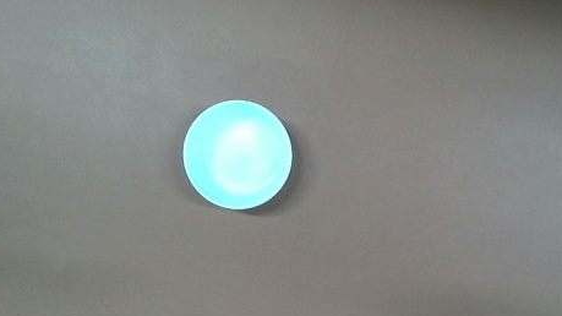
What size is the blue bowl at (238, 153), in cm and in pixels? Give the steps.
True size ≈ 12.2 cm
Edge pixels: (184, 154), (292, 154)
Size in pixels = 292 - 184 = 108 px
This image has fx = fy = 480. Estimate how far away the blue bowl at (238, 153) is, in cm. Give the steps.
Distance = focal length * true size / size in pixels = 480 * 12.2 / 108 = 54.2 cm
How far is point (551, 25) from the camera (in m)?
0.562
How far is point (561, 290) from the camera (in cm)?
58.3
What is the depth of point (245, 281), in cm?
57.6
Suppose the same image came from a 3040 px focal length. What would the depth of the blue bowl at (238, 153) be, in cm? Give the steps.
Distance = focal length * true size / size in pixels = 3040 * 12.2 / 108 = 343.4 cm
